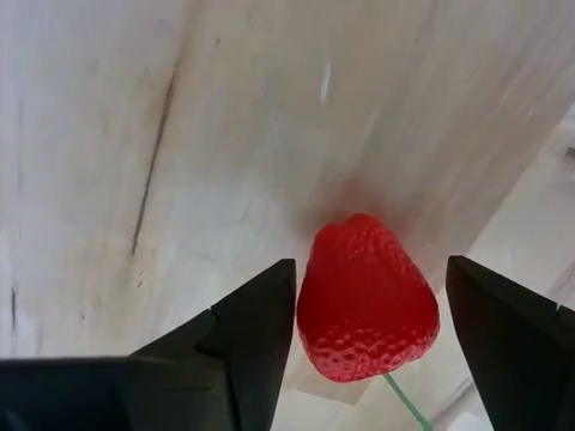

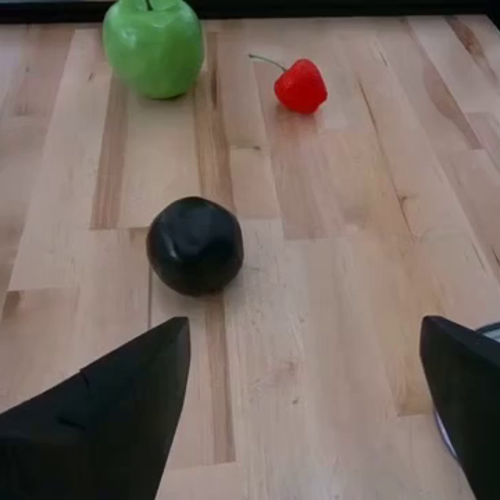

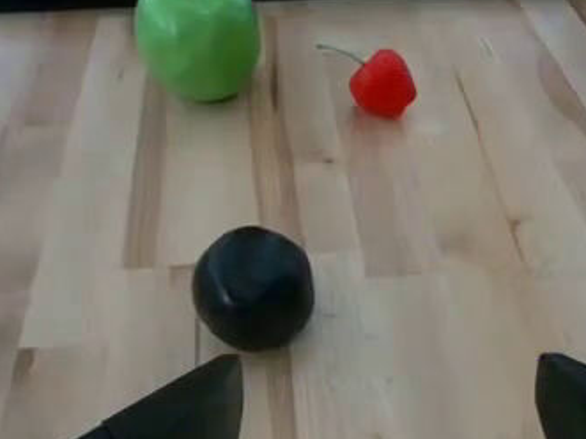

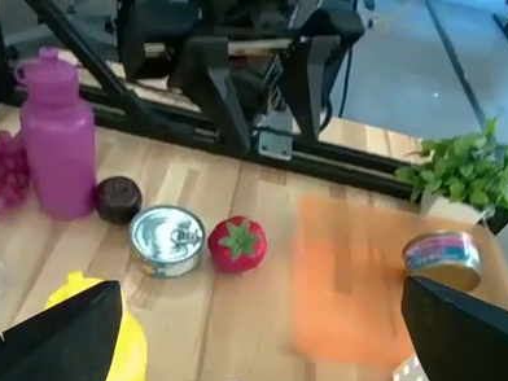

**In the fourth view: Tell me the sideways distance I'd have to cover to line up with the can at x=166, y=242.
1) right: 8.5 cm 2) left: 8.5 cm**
2) left: 8.5 cm

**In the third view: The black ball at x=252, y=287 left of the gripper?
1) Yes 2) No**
1) Yes

